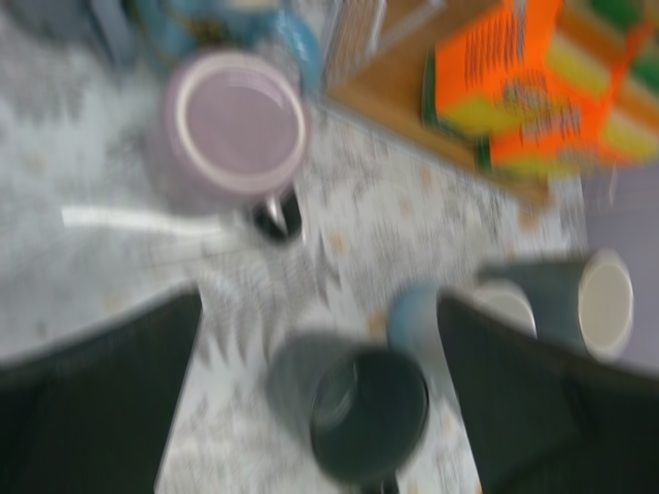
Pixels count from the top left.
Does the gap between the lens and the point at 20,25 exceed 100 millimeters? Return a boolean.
True
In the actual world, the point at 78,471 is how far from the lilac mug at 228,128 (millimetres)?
169 millimeters.
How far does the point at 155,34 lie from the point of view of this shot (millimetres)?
229 millimeters.
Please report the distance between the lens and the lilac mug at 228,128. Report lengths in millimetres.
209 millimeters.
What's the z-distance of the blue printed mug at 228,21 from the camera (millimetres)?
200 millimeters.
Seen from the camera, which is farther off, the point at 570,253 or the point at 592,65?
The point at 570,253.
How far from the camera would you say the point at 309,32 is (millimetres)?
219 millimeters.
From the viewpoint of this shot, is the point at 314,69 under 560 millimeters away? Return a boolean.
True
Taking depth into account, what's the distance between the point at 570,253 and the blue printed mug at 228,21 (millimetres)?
476 millimeters.
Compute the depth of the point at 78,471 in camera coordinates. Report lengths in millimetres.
77 millimeters.
